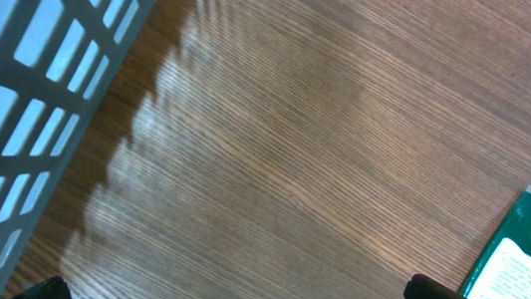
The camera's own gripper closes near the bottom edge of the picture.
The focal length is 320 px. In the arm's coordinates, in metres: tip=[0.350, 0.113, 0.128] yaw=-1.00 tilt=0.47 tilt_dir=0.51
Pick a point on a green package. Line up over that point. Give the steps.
Green package: at (510, 285)
Spot straight below the gripper: (232, 228)
Error right in the image: about 0.205 m
Error up in the image: about -0.041 m
Image right, in the arm's axes = (cos(yaw), sin(yaw)) = (cos(-1.00), sin(-1.00)) = (0.540, -0.841)
Image up, in the arm's axes = (-sin(yaw), cos(yaw)) = (0.841, 0.540)
Move = error right * image right + error up * image up = 0.205 * (0.540, -0.841) + (-0.041) * (0.841, 0.540) = (0.076, -0.195) m
Goal = tip + move = (0.350, 0.113) + (0.076, -0.195) = (0.426, -0.082) m
Distance to move = sqrt(0.076^2 + (-0.195)^2) = 0.209 m
Lined up to begin with (within 0.02 m)? 0.209 >= 0.02, so no
